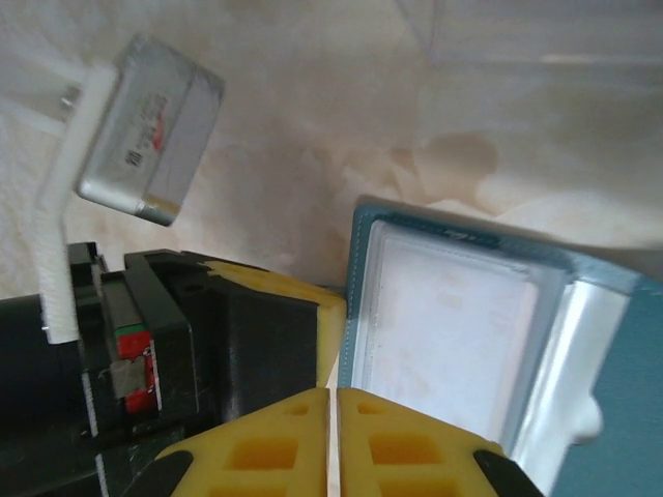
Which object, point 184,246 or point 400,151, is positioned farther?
point 184,246

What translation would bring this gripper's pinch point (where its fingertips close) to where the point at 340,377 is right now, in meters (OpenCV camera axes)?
(0.004, 0.026, 0.106)

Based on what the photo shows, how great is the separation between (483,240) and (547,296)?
0.091ft

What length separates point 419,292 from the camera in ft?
0.499

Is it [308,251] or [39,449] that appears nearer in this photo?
[39,449]

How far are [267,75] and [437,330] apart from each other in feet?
0.423

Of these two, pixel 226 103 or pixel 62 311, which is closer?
pixel 62 311

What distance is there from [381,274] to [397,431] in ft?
0.310

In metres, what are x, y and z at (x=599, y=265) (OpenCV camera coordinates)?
(0.083, 0.004, 0.125)

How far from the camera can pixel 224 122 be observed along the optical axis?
0.655ft

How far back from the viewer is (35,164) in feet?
1.063

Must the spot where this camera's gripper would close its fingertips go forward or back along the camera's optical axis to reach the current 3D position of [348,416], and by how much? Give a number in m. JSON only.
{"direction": "back", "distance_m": 0.019}

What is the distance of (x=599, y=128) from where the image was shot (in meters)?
0.118

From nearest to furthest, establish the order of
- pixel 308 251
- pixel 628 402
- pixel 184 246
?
pixel 628 402
pixel 308 251
pixel 184 246

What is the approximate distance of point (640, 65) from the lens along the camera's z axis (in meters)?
0.110

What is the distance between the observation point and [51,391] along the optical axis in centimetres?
10.2

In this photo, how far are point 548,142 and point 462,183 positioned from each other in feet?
0.098

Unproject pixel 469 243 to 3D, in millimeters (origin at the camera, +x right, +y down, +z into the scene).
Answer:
(48, -3, 142)

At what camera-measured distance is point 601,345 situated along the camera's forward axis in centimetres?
12.6

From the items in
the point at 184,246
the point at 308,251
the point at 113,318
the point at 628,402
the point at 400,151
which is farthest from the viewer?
the point at 184,246

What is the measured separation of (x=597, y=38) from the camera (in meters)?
0.113

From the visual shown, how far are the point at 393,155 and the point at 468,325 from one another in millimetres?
69

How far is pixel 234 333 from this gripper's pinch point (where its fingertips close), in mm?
45

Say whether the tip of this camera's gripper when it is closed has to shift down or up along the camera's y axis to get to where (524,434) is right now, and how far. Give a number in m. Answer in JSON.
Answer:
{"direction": "down", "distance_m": 0.032}

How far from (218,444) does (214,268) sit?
90 mm

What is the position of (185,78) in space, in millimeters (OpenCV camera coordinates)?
(-36, -43, 99)

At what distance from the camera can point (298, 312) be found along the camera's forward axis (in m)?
0.138
